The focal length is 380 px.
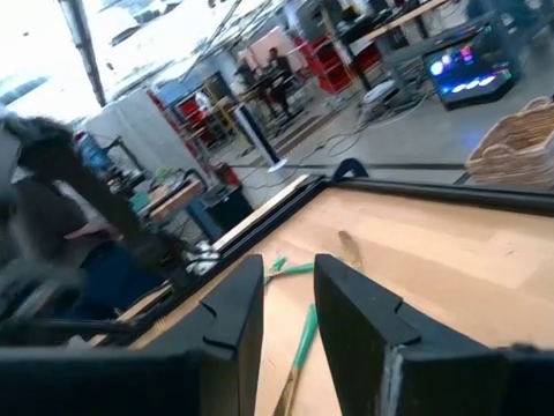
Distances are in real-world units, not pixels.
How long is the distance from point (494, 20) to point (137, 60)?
4.011 meters

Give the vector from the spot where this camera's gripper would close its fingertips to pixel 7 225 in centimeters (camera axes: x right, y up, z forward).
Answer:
(-27.3, 0.0, 24.7)

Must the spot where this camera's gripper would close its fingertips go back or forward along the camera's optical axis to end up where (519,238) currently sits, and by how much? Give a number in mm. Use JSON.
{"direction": "forward", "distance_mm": 283}

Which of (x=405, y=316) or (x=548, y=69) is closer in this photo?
(x=405, y=316)

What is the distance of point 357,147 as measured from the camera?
3.849 meters

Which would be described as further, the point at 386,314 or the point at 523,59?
the point at 523,59

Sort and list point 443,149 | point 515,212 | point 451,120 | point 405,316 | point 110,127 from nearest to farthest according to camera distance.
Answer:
point 405,316, point 515,212, point 443,149, point 451,120, point 110,127

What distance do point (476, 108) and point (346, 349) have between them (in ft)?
11.126

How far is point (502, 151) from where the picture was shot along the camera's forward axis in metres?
1.780

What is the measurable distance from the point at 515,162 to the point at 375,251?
61.62 inches

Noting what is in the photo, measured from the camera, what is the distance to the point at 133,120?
3.684 metres

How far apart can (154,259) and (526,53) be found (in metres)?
3.722

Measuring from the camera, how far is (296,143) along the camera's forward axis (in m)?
5.145

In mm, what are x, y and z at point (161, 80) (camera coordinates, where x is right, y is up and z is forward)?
(-1566, 1720, 4969)

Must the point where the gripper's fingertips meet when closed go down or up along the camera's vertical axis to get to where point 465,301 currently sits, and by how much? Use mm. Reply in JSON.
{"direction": "down", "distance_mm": 70}

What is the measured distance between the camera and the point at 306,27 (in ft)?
15.667

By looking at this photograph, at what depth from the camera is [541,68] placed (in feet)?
9.518

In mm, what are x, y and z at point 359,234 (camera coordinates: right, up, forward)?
(126, -40, 587)

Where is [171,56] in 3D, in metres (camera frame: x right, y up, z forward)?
(-1.420, 2.037, 4.950)

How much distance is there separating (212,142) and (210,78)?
0.883 meters

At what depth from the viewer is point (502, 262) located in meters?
0.379

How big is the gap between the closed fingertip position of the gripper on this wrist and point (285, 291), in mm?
464

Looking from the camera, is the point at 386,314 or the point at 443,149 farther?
the point at 443,149

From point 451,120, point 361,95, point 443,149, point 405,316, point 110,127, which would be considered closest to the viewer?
point 405,316

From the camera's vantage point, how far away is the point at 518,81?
9.667 feet

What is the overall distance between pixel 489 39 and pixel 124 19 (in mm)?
4174

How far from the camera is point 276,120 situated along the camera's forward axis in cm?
540.6
